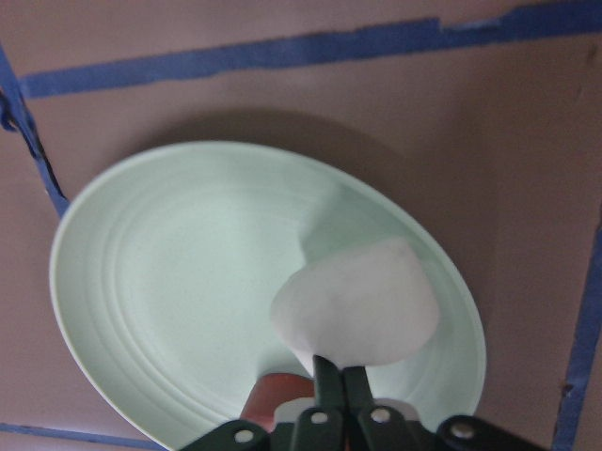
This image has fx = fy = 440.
> camera to pixel (343, 248) distance pls
A. 0.186 meters
B. 0.049 meters
C. 0.365 meters
D. 0.095 meters
A
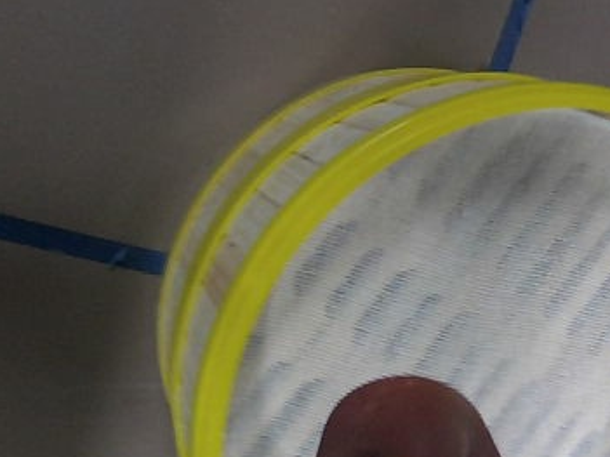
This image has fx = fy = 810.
> camera to pixel (414, 407) distance pls
A. 0.079 meters
B. 0.380 meters
C. 0.036 meters
D. 0.173 meters
D
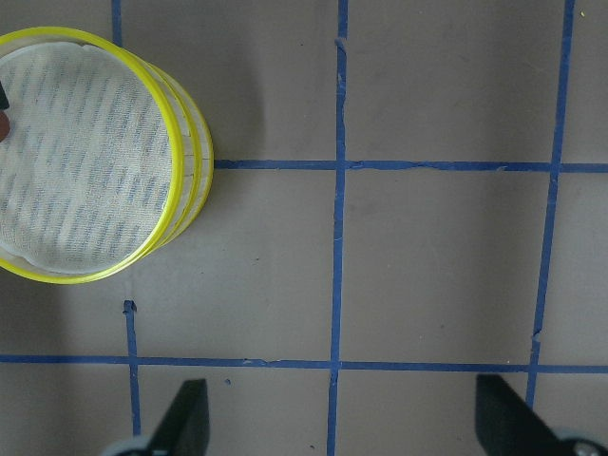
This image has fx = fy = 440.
> camera to pixel (130, 195) distance pls
A. 2.126 meters
B. 0.715 meters
C. 1.233 meters
D. 0.414 meters
D
